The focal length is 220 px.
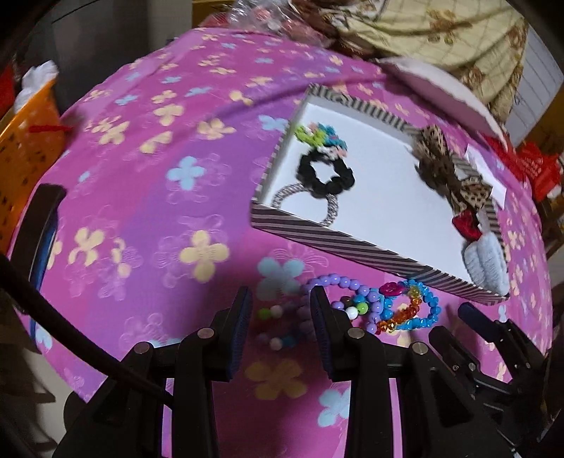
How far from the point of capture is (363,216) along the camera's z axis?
202 mm

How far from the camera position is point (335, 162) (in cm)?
21.8

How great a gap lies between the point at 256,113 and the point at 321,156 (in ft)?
0.36

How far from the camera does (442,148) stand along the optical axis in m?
0.23

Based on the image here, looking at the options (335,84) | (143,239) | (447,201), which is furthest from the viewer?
(335,84)

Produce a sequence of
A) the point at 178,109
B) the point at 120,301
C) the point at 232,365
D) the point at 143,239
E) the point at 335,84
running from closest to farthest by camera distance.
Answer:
the point at 232,365 → the point at 120,301 → the point at 143,239 → the point at 178,109 → the point at 335,84

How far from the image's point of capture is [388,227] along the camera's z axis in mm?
202

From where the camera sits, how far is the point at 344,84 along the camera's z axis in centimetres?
34.0

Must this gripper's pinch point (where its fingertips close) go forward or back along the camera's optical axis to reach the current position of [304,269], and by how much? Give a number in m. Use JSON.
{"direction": "forward", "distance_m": 0.041}

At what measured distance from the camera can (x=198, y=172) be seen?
19.6 centimetres

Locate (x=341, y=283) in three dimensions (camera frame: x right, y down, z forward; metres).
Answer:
(0.047, 0.038, 0.166)

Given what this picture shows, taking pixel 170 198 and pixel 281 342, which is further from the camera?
pixel 170 198

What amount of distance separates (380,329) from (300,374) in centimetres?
7.1

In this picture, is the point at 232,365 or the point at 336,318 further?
the point at 336,318

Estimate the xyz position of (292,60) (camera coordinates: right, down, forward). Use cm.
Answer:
(2.4, -40.3, 37.4)

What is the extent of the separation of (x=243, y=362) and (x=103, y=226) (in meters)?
0.17

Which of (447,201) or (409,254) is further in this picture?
(447,201)

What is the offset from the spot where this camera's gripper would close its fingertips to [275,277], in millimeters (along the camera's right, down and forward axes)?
(-5, -3, 34)

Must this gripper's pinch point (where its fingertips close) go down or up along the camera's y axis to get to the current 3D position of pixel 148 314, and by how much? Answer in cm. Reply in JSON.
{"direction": "down", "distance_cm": 2.5}

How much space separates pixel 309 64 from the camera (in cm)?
37.5

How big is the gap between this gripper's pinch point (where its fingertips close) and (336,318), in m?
0.05

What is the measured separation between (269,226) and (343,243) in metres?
0.06

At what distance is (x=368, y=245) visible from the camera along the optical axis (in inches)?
5.83

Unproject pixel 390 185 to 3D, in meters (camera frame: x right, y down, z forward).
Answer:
(0.127, -0.060, 0.229)

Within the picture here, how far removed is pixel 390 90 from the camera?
0.40 meters

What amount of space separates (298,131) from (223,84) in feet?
0.57
